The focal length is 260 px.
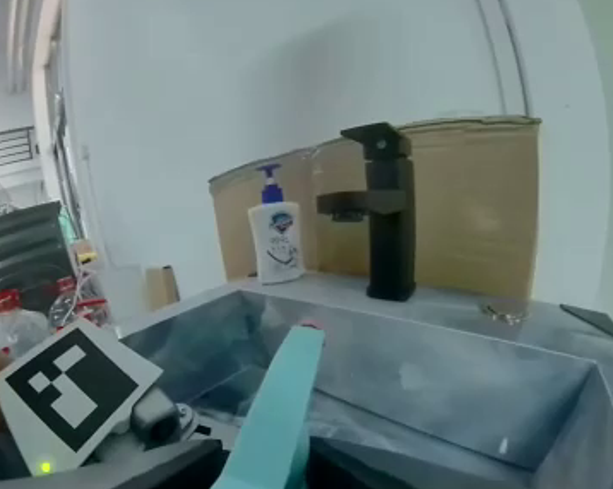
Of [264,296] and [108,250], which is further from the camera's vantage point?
[108,250]

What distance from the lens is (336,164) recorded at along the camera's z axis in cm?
41.7

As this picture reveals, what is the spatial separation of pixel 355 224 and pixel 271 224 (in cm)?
12.9

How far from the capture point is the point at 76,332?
4.21 inches

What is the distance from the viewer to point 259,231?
37.9 centimetres

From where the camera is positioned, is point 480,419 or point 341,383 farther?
point 341,383

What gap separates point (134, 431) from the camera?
95 mm

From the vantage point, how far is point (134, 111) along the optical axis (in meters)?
0.833

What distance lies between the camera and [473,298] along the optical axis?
11.10 inches

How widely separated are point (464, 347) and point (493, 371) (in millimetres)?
34

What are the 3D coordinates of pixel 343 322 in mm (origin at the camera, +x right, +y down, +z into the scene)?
(42, 85, 279)

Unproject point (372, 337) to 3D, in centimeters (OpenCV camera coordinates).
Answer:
(7.2, 9.5, 25.9)

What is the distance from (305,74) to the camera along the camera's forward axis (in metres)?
0.439

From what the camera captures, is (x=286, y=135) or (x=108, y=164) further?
(x=108, y=164)

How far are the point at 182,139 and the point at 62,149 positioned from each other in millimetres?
3965

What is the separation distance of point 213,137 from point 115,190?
86.5cm

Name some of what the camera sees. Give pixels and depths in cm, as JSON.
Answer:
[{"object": "brown board", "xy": [475, 195], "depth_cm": 30.5}]

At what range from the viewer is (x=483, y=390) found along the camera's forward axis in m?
0.194
